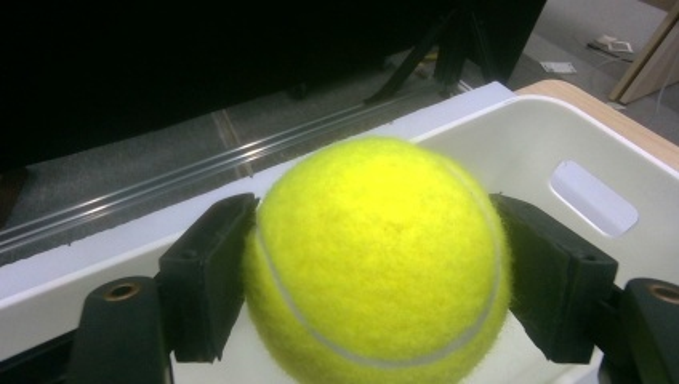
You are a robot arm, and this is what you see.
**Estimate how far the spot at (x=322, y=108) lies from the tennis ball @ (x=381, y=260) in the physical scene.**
Around 1329 millimeters.

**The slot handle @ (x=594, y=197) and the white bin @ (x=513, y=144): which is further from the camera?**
It would be the slot handle.

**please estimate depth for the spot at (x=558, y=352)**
Roughly 71 millimeters.

